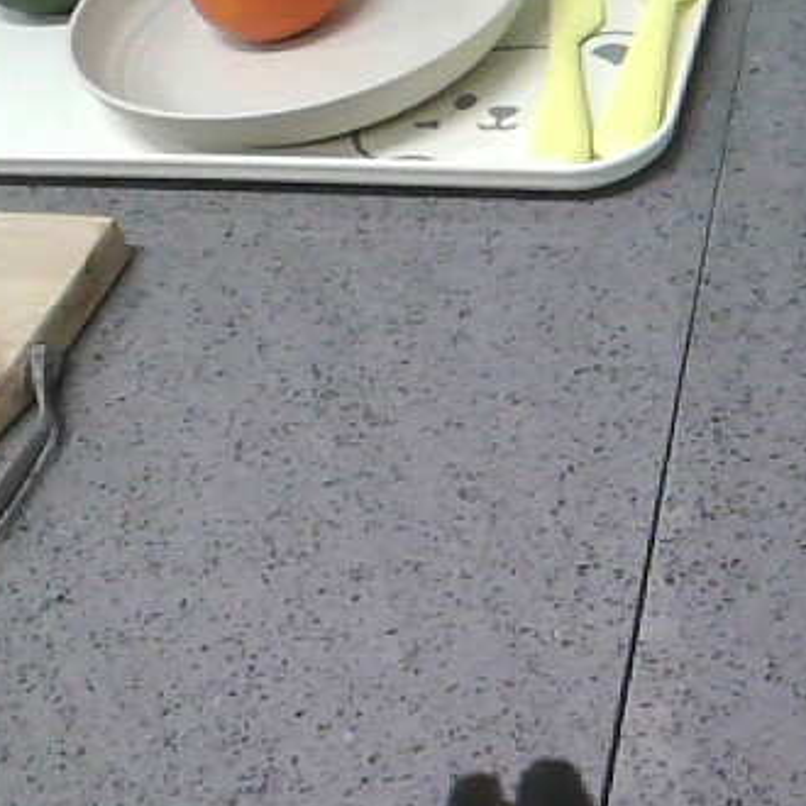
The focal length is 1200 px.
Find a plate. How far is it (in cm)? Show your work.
Location: (203, 89)
Edge pixels: (74, 62), (477, 62)
Span in the image = 477 − 74 = 403 px
Actual span ≈ 16.9 cm
Depth = focal length × actual span / span in the image = 1200 × 16.9 / 403 = 50.3 cm
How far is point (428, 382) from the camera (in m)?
0.382
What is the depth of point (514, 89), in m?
0.477
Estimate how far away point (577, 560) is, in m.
0.327
